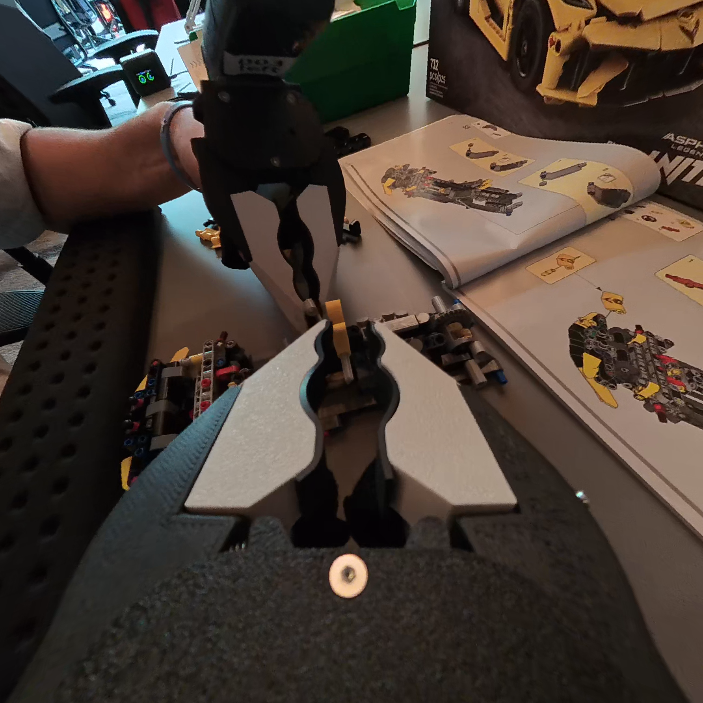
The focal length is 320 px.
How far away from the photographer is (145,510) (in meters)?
0.062

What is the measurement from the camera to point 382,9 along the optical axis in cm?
39.6

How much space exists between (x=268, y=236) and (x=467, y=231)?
0.164 metres

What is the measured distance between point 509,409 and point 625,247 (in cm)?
16.7

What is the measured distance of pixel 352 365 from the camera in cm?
19.0

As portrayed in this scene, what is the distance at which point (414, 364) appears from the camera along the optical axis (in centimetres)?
10.4

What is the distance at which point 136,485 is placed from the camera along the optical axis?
6.7 cm

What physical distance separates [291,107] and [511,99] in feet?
0.941

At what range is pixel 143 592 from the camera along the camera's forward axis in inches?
2.00

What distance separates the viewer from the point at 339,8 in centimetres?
52.8

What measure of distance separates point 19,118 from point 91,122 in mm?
1669

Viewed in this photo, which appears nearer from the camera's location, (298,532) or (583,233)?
(298,532)

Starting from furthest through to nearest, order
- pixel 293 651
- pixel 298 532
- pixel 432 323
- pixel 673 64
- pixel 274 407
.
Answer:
1. pixel 673 64
2. pixel 432 323
3. pixel 298 532
4. pixel 274 407
5. pixel 293 651

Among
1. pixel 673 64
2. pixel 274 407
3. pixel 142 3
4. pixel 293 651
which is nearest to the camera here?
pixel 293 651

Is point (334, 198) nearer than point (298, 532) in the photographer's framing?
No

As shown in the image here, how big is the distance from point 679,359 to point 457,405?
0.189 metres

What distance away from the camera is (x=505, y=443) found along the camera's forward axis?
0.248 ft

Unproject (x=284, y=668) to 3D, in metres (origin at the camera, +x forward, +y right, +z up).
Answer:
(0.040, -0.009, -0.041)

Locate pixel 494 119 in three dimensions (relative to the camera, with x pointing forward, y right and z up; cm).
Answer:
(38.2, 17.0, 27.5)

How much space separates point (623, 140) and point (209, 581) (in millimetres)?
407

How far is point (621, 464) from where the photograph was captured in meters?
0.159

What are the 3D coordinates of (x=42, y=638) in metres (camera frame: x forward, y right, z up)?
(0.138, -0.135, -0.126)

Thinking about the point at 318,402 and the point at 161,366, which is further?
the point at 161,366
